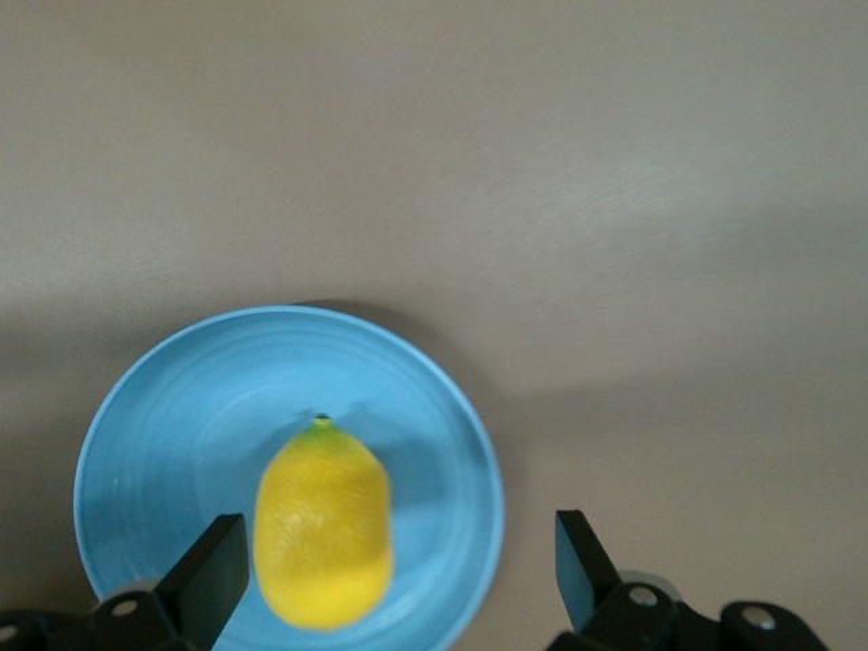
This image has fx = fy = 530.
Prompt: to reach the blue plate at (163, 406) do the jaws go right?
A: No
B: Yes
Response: A

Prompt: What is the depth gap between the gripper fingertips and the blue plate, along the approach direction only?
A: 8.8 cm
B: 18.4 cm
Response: A

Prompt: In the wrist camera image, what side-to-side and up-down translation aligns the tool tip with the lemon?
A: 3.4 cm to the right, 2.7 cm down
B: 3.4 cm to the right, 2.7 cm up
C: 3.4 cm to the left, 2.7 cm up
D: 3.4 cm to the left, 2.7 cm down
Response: D

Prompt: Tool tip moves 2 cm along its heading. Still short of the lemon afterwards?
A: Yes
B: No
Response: A

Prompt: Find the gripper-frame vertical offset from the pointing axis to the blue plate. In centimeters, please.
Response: 1.2 cm up

